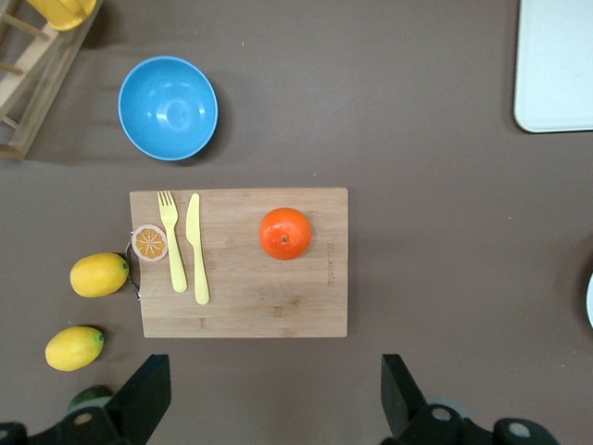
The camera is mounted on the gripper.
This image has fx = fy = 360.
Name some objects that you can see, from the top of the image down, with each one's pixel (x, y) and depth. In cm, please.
1. wooden rack: [47, 59], 49.2 cm
2. white plate: [554, 80], 51.4 cm
3. blue bowl: [168, 108], 52.0 cm
4. yellow fork: [169, 212], 54.3 cm
5. yellow knife: [194, 222], 54.6 cm
6. orange tomato: [285, 233], 49.4 cm
7. orange slice: [149, 242], 55.2 cm
8. yellow lemon: [98, 274], 52.5 cm
9. wooden cutting board: [254, 294], 56.7 cm
10. yellow lemon: [74, 348], 55.0 cm

